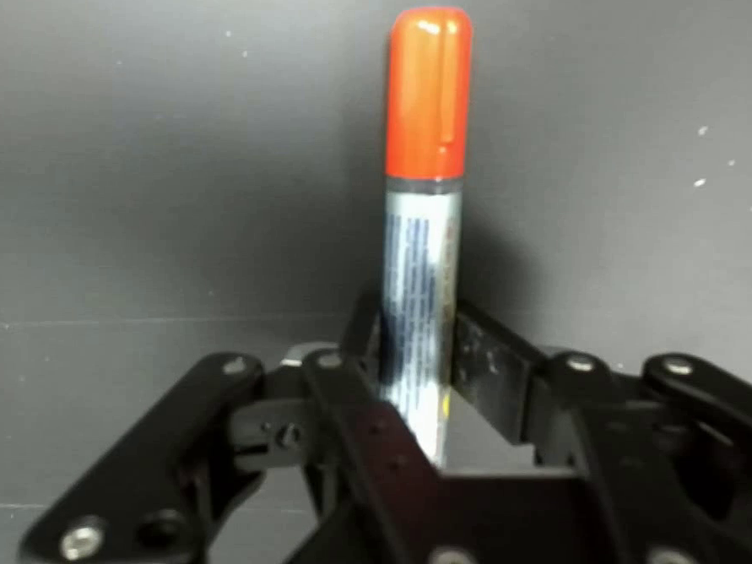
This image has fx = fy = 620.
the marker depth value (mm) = 138
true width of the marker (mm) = 18
